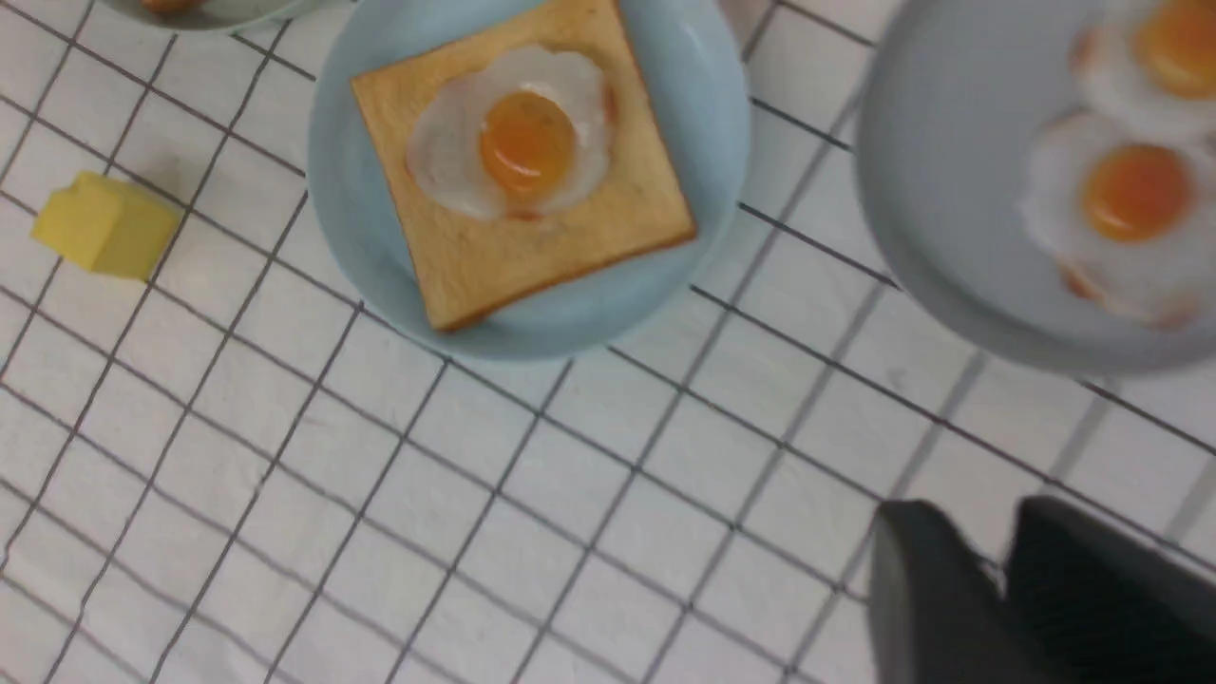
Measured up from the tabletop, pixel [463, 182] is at 3 cm.
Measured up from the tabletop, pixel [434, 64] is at 3 cm.
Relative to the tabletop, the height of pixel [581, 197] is 3 cm.
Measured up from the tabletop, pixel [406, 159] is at 3 cm.
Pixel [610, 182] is 3 cm above the tabletop.
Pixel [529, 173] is 4 cm above the tabletop.
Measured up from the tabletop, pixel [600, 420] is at 0 cm.
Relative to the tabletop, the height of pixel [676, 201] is 3 cm.
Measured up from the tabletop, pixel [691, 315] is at 0 cm.
